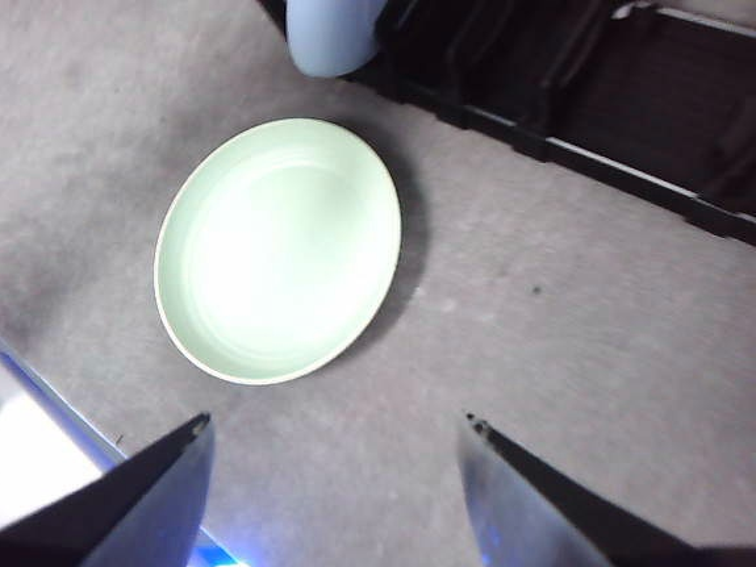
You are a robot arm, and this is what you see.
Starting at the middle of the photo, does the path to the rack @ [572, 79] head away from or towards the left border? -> away from
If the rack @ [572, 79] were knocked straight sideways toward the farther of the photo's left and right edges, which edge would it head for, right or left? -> left
